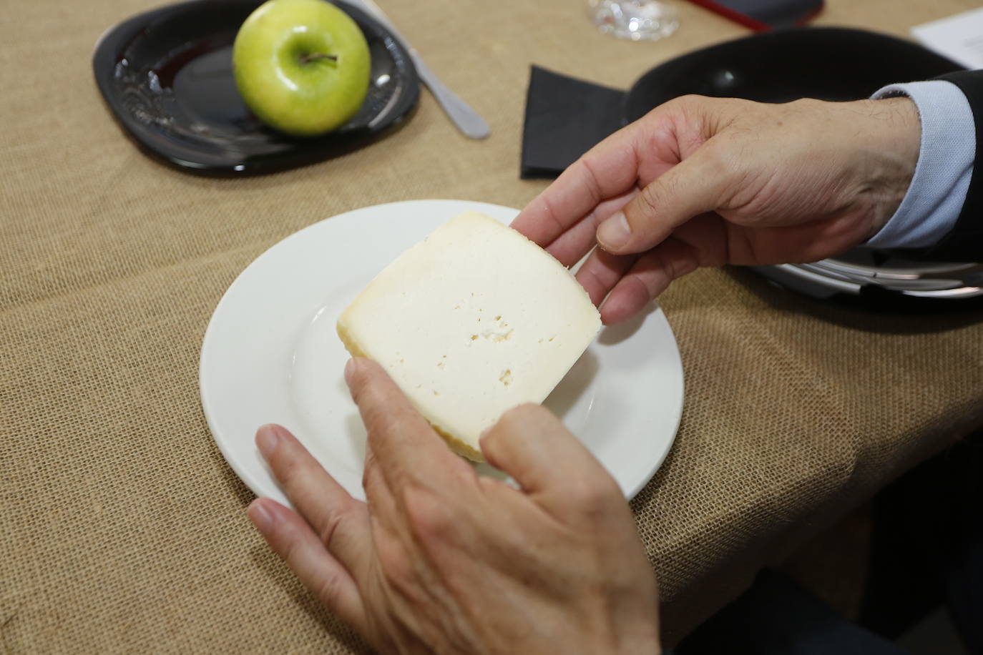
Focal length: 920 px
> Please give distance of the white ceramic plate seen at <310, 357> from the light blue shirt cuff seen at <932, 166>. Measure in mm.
291
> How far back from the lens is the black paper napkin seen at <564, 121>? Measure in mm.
525
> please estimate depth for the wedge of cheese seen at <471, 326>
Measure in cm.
36.7
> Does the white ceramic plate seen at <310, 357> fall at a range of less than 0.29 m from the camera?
no
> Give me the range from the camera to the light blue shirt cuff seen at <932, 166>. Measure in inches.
16.4
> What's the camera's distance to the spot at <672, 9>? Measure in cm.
64.8
